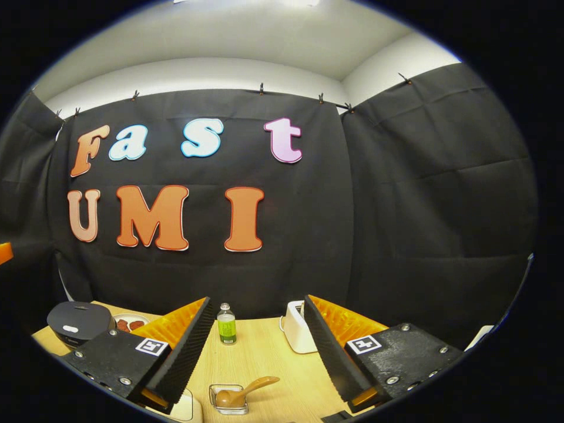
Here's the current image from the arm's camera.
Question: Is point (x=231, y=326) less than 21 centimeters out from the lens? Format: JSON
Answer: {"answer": false}

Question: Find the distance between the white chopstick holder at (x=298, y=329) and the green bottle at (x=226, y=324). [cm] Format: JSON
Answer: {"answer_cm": 23.8}

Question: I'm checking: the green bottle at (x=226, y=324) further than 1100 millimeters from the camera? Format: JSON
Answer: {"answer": false}

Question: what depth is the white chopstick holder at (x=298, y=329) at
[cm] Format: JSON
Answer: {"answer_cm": 45.5}

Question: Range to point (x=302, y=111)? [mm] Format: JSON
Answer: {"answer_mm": 947}

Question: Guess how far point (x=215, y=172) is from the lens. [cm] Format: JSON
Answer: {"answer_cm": 78.0}

